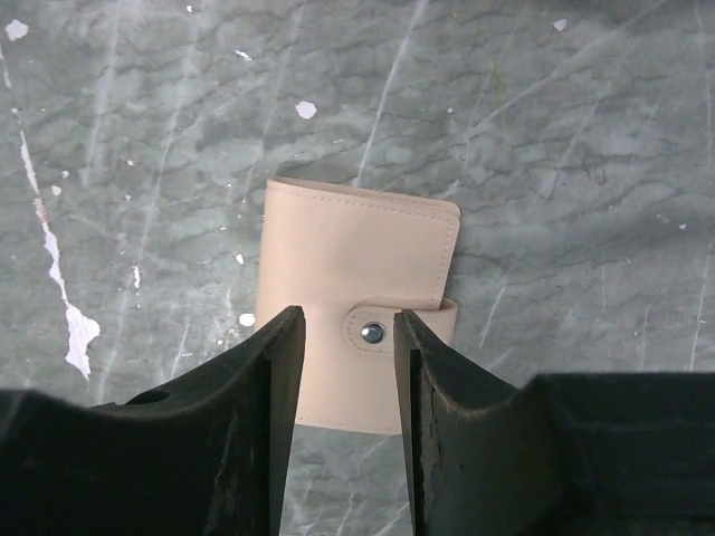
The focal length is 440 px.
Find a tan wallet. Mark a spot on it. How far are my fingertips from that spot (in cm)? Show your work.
Where the fingertips would meet: at (356, 314), depth ≈ 14.9 cm
Tan wallet: at (355, 256), depth ≈ 17.5 cm
Ahead = object depth − fingertip depth = 17.5 − 14.9 = 2.6 cm
Right of the fingertips ≈ -0.1 cm
Down from the fingertips ≈ -2.0 cm
Straight-line distance = √(ahead² + right² + down²) = √(2.6² + (-0.1)² + (-2.0)²) = 3.3 cm
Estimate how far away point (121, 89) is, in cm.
16.9
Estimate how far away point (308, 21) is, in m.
0.160
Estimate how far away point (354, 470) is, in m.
0.225
